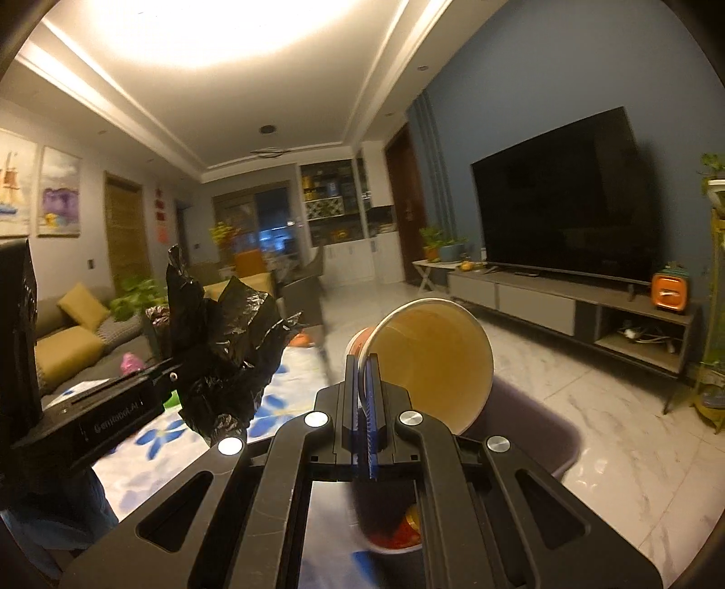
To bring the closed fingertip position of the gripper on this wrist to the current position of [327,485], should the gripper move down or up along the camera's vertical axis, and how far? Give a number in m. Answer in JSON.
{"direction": "down", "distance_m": 0.142}

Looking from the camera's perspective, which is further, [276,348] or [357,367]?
[276,348]

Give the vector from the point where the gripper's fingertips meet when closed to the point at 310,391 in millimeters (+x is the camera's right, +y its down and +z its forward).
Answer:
(-77, 106, 273)

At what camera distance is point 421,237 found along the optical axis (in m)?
3.796

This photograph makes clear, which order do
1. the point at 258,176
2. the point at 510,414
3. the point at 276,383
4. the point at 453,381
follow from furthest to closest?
the point at 258,176 > the point at 276,383 > the point at 510,414 > the point at 453,381

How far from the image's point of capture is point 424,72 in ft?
7.014

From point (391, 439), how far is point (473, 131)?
8.593ft

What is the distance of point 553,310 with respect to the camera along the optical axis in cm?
119.5

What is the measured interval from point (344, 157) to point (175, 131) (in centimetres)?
310.5

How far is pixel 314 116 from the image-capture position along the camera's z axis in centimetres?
332.1

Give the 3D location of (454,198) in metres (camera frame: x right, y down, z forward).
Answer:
(0.961, -1.011, 2.655)

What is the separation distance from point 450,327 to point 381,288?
4.041 m

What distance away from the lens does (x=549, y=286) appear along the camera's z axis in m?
1.312

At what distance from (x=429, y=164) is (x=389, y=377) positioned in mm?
3321

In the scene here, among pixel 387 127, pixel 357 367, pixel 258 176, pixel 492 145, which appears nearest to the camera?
pixel 357 367

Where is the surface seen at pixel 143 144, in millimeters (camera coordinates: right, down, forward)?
(-2545, -1779, 2162)

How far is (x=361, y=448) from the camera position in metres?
0.078

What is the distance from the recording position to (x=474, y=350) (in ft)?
0.463

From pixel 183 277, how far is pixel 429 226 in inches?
135.30

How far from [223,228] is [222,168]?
1757mm

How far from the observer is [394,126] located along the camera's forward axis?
3.602 m

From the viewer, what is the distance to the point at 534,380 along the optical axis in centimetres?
113.1

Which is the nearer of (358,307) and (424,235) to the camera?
(424,235)

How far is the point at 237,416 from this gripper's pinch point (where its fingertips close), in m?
0.094

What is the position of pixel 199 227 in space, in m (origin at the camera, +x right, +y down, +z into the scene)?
(-3.129, -1.341, 4.678)

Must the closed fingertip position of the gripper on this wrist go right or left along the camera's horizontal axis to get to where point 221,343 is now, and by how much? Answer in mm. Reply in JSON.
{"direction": "left", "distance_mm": 86}

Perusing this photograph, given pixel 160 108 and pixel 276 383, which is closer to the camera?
pixel 276 383
